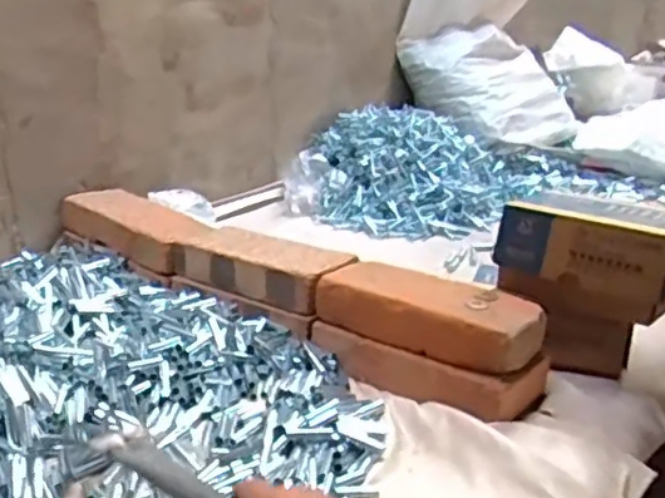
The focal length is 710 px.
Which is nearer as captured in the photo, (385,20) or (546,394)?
(546,394)

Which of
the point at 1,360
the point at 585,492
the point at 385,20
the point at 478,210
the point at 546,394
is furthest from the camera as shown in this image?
the point at 385,20

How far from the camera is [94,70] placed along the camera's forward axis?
107.4 centimetres

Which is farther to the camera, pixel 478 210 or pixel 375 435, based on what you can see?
pixel 478 210

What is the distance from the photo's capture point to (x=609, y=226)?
2.567 ft

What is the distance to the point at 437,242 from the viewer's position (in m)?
1.352

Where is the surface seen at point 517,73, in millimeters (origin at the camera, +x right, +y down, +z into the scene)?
(446, -427, 1891)

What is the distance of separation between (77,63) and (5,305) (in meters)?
0.388

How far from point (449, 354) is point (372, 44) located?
45.86 inches

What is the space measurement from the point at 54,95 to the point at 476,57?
1090mm

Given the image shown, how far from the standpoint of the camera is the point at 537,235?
2.714ft

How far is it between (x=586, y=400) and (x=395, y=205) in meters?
0.704

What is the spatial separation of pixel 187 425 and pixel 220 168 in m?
0.781

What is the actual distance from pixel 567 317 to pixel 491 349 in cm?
16.6

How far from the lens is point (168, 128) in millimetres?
1235

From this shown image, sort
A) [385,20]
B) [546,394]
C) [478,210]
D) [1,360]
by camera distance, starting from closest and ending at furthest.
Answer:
1. [1,360]
2. [546,394]
3. [478,210]
4. [385,20]

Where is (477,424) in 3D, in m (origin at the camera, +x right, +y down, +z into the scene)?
(0.134, 0.166, 0.684)

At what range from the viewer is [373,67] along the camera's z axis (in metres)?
1.777

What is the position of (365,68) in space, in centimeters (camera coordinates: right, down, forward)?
(7.1, -42.0, 174.9)

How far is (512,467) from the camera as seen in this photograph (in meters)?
0.648

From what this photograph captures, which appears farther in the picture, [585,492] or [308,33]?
[308,33]

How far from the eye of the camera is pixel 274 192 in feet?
4.737

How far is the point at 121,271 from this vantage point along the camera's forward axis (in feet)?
3.206
